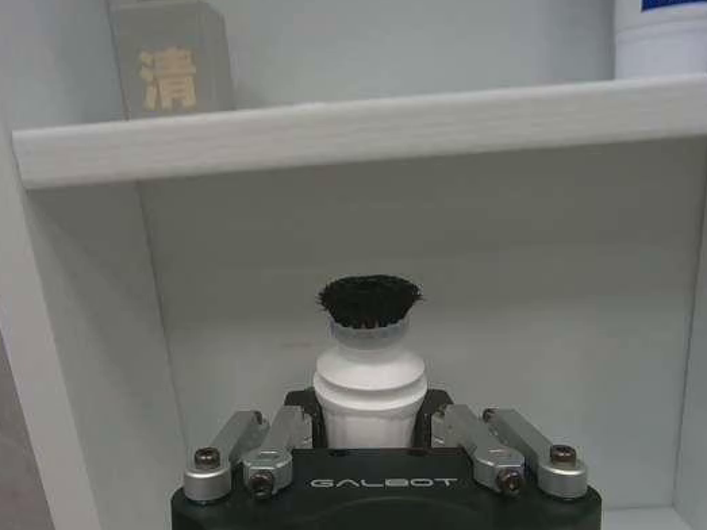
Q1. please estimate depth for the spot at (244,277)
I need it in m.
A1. The depth is 0.227 m.

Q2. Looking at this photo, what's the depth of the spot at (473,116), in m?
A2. Approximately 0.140 m.

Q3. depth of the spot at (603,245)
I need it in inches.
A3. The camera is 8.8 in from the spot at (603,245).

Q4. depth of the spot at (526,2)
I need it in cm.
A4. 20.3 cm.

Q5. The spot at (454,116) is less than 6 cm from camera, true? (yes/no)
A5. no

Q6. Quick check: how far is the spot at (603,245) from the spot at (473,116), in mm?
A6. ~113 mm

